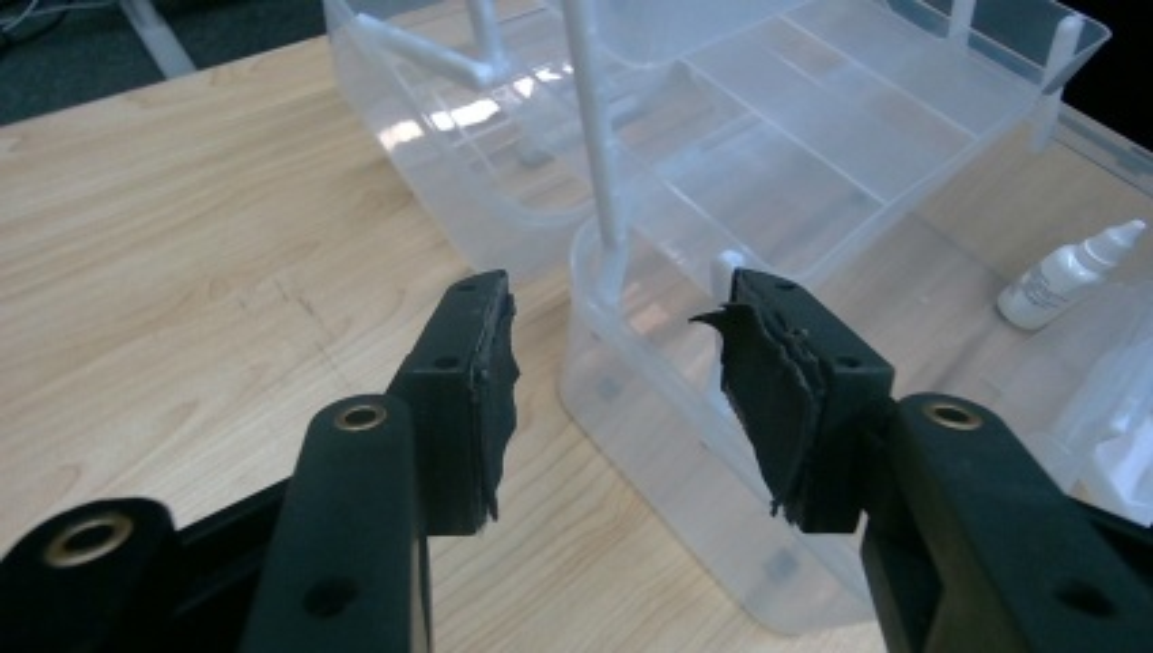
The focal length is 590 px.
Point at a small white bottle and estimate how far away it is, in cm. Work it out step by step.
Position in the image: (1070, 270)
Edge pixels: (1058, 250), (1089, 291)
Span in pixels = √((1089 - 1058)² + (291 - 250)²) = 51 px
Physical span ≈ 2.9 cm
Distance = focal length × physical span / span in pixels = 590 × 2.9 / 51 = 33.5 cm
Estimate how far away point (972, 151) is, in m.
0.259
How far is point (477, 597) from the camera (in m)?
0.250
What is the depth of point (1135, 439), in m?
0.252
